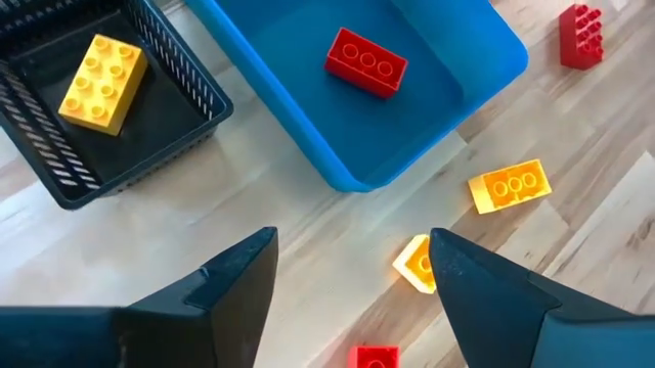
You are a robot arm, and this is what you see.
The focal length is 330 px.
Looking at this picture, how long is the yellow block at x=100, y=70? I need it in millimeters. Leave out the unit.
66
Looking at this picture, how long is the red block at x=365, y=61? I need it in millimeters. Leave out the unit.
66
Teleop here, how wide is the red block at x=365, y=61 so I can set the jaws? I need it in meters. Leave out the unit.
0.038
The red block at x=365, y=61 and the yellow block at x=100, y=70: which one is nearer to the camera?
yellow block
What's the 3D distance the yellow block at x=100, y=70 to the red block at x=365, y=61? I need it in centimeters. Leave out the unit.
20.2
